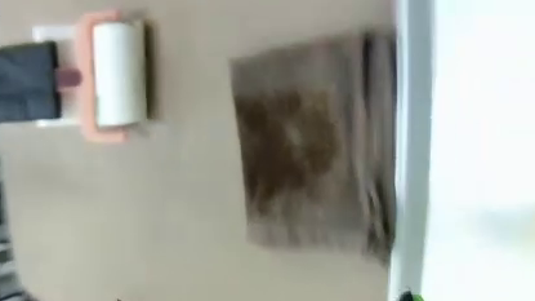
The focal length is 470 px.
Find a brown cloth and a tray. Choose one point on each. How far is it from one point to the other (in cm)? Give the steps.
Brown cloth: at (313, 102), depth: about 35.6 cm
Tray: at (527, 178), depth: about 26.4 cm
Gap across the image: about 14.0 cm
Depth gap = 35.6 - 26.4 = 9.2 cm
Total distance = sqrt(gap across the image^2 + depth gap^2) = sqrt(14.0^2 + 9.2^2) = 16.8 cm
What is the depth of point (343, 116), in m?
0.343
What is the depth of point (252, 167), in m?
0.399
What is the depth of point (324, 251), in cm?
37.5
